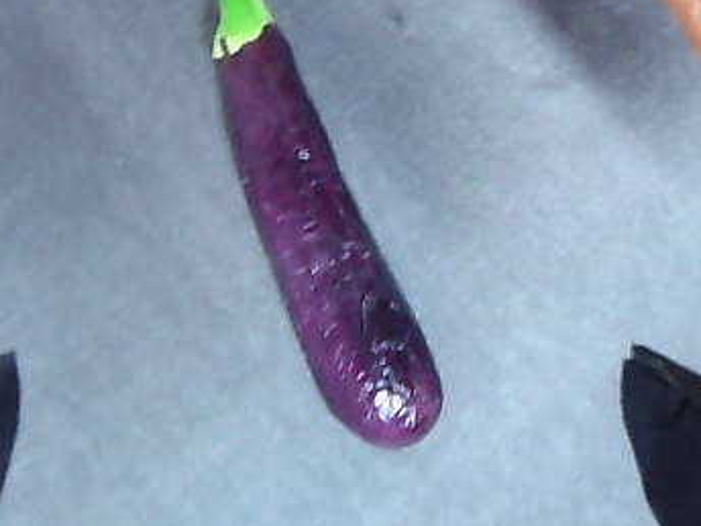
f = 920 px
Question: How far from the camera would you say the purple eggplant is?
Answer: 307 millimetres

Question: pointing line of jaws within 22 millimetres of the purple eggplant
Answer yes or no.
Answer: no

